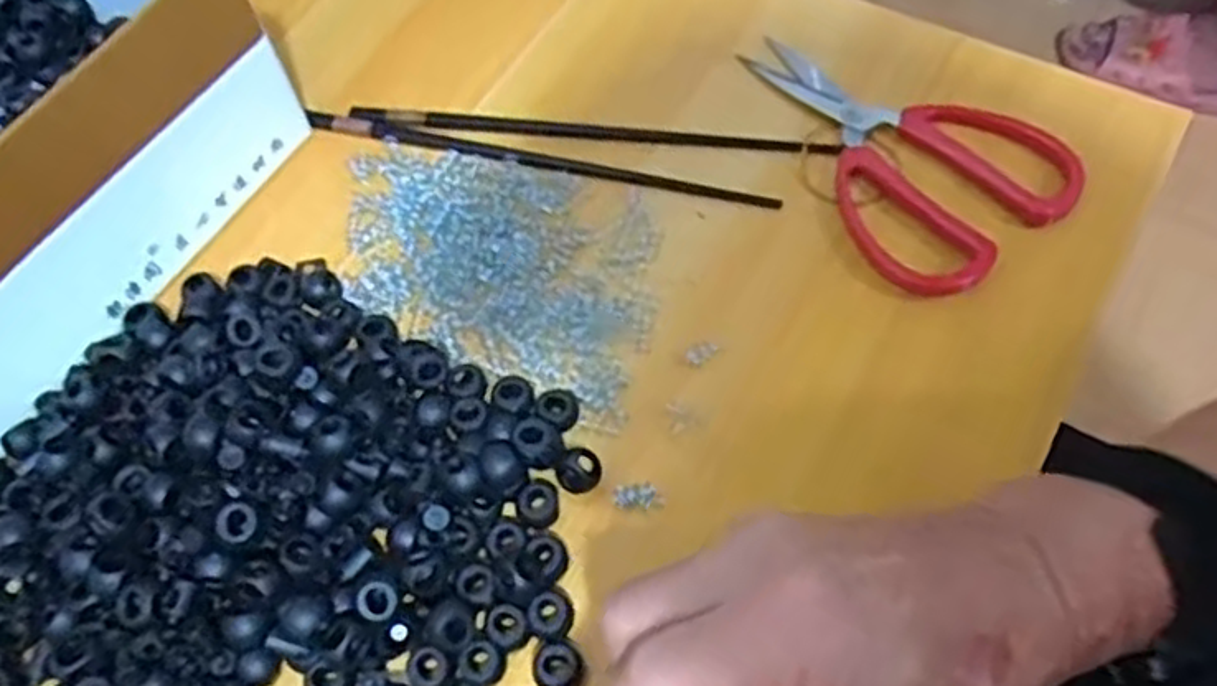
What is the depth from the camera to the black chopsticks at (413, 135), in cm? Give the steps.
Opposite edges: (306, 110), (828, 153)
True size parallel to the image plane ≈ 24.5 cm
Apparent size = √((828 − 306)² + (153 − 110)²) = 524 px
Focal length ≈ 980 px
Distance from the camera = focal length × true size ÷ apparent size = 980 × 24.5 ÷ 524 = 45.8 cm
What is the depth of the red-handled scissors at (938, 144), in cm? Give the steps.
Opposite edges: (738, 60), (1084, 173)
True size parallel to the image plane ≈ 16.9 cm
Apparent size = √((1084 − 738)² + (173 − 60)²) = 364 px
Distance from the camera = focal length × true size ÷ apparent size = 980 × 16.9 ÷ 364 = 45.5 cm
